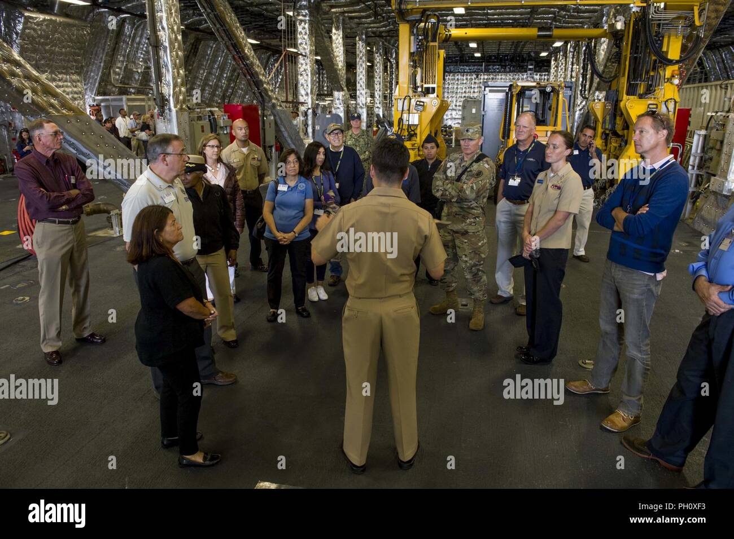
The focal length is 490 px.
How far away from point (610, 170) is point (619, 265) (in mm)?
7206

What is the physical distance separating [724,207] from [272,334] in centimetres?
709

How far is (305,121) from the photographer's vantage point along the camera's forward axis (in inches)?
507

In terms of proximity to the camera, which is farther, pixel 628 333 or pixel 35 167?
pixel 35 167

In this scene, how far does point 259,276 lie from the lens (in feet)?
19.6

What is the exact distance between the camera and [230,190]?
474cm

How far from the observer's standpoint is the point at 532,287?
3883mm

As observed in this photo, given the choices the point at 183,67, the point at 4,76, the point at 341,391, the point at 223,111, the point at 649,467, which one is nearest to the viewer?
the point at 649,467

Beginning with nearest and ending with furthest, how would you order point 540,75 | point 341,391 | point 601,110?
1. point 341,391
2. point 601,110
3. point 540,75

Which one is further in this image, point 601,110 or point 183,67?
point 601,110

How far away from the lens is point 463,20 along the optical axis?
15703 millimetres

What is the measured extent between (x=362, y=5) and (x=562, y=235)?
40.1ft

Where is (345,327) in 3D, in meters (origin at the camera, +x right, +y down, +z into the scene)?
(-0.11, 0.30, 2.55)

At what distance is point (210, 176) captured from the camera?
4.60 metres

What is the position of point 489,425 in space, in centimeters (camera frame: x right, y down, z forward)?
(79, 101, 318)

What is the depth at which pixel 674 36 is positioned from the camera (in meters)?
7.73

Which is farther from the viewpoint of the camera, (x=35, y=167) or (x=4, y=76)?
(x=4, y=76)

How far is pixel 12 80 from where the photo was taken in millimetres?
5148

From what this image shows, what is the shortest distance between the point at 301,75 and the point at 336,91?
2.94 metres

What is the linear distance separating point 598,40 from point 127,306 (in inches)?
475

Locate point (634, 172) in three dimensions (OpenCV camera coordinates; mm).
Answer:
(1629, -594, 3012)

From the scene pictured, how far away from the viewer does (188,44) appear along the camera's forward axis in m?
18.6

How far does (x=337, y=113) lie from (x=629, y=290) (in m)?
13.3
